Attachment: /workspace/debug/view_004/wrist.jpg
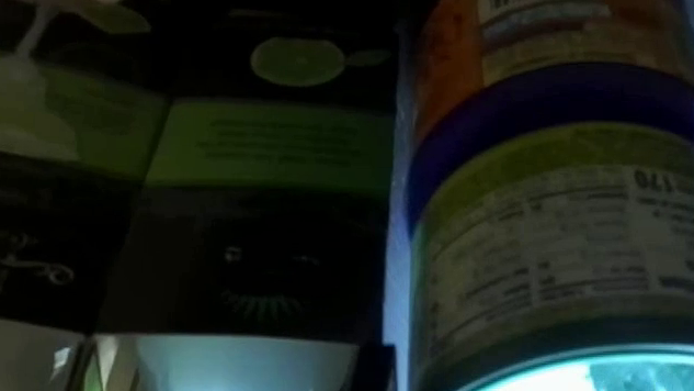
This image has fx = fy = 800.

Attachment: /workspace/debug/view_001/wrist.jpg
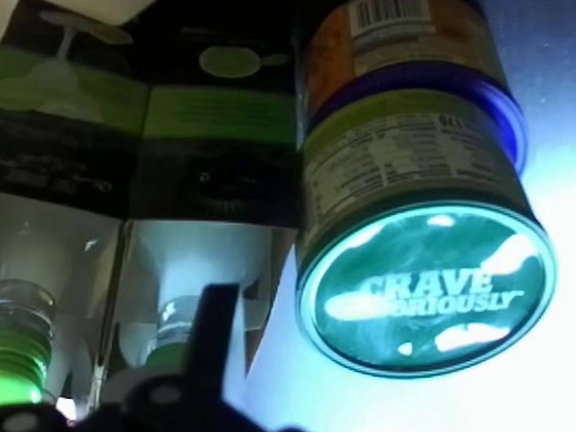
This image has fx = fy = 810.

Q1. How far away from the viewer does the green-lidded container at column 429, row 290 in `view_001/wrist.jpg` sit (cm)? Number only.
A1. 25.1

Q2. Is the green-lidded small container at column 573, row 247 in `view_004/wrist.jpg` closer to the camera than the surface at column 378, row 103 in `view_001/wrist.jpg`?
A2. Yep

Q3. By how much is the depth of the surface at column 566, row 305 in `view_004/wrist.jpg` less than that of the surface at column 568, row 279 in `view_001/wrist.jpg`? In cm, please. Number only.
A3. 31.6

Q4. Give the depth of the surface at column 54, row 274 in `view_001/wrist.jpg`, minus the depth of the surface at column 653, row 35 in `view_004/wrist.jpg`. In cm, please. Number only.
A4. 9.0

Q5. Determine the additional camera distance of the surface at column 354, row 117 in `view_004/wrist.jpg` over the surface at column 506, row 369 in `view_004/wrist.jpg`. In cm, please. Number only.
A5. 8.5

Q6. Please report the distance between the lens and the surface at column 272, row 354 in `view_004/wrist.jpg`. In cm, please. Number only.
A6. 16.7

